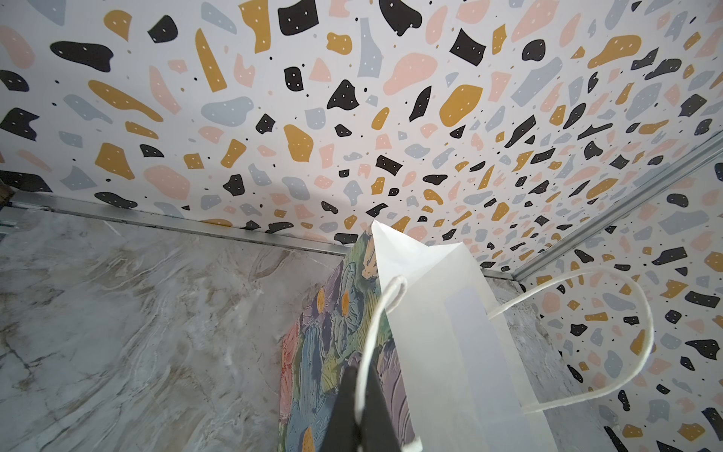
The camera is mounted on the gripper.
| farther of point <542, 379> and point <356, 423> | Point <542, 379>. |
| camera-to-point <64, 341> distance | 278 mm. |
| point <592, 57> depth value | 376 mm. |
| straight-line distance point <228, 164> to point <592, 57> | 566 mm. |
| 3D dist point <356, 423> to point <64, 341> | 389 mm. |
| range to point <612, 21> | 346 mm. |
